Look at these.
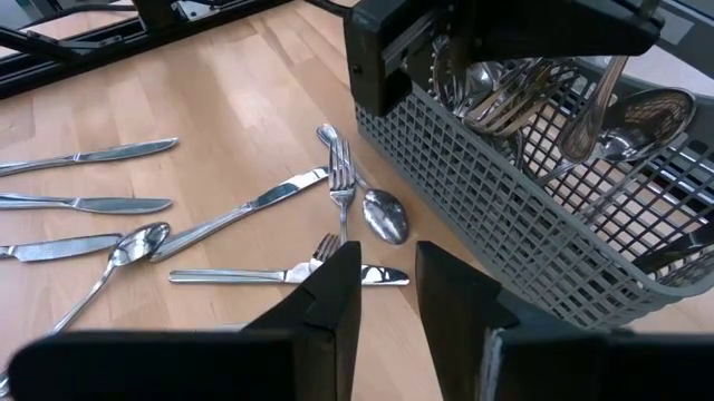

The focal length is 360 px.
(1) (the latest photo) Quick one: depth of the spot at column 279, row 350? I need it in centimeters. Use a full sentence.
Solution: The depth of the spot at column 279, row 350 is 3.5 cm.
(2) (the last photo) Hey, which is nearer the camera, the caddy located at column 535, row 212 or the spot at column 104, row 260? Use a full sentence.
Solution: Comparing the caddy located at column 535, row 212 with the spot at column 104, row 260, the nearer to the camera is the caddy located at column 535, row 212.
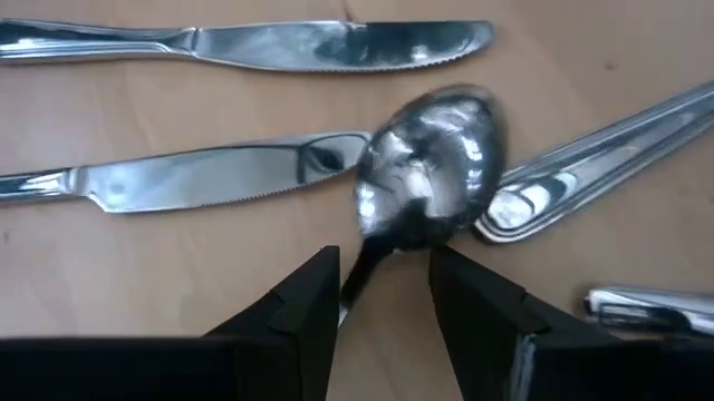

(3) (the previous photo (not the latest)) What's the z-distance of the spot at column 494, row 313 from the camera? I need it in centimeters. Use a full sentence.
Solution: Seen from the camera, the spot at column 494, row 313 lies at a depth of 6.3 cm.
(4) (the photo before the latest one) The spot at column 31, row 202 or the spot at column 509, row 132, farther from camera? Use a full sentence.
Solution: Checking the spot at column 31, row 202 against the spot at column 509, row 132, the farther from the camera turns out to be the spot at column 31, row 202.
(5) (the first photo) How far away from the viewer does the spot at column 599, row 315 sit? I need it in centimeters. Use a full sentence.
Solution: Seen from the camera, the spot at column 599, row 315 lies at a depth of 23.2 cm.
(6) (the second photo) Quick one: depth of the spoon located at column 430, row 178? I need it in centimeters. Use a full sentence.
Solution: The range from the camera to the spoon located at column 430, row 178 is 10.0 cm.
